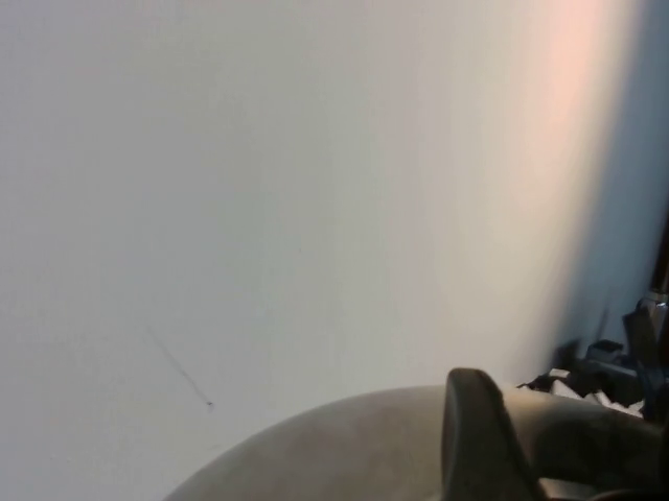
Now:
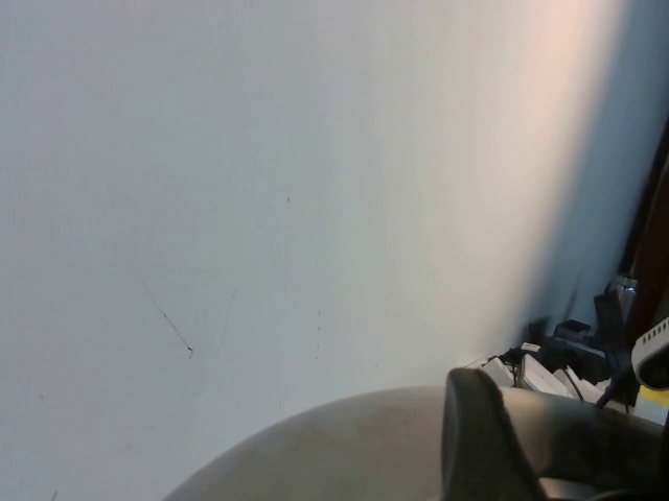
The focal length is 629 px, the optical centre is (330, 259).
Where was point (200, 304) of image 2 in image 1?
[215, 357]
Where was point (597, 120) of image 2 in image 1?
[612, 140]
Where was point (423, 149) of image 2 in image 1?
[432, 187]
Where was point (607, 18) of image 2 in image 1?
[613, 40]
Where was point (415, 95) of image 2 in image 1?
[419, 136]
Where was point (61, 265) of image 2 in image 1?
[77, 333]
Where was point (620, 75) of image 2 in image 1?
[632, 93]
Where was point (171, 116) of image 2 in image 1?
[177, 182]
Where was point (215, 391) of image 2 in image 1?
[237, 441]
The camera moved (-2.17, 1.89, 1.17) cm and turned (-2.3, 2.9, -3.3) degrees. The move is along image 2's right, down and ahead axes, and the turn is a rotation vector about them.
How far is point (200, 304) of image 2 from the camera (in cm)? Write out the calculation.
Match in image 1: (215, 357)
Lens distortion: small
Without the rotation = (215, 357) rotated by (2.3, -2.9, 3.3) degrees = (178, 324)
Parallax in x = 178 − 200 = -22 px
Pixels from centre = 178 − 330 = -152 px
Depth = (focal length × move right − pixels from centre × move ahead) / parallax = (629 × (-2.17) − (-152) × 1.17) / (-22) = (-1364.93 − (-177.84)) / (-22) = -1187.09 / (-22) = 54.0 cm
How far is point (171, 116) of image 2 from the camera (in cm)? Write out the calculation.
Match in image 1: (177, 182)
Lens distortion: small
Without the rotation = (177, 182) rotated by (2.3, -2.9, 3.3) degrees = (147, 145)
Parallax in y = 145 − 116 = 29 px
Pixels from centre = 145 − 259 = -114 px
Depth = (focal length × move down − pixels from centre × move ahead) / parallax = (629 × 1.89 − (-114) × 1.17) / 29 = (1188.81 − (-133.38)) / 29 = 1322.19 / 29 = 45.6 cm
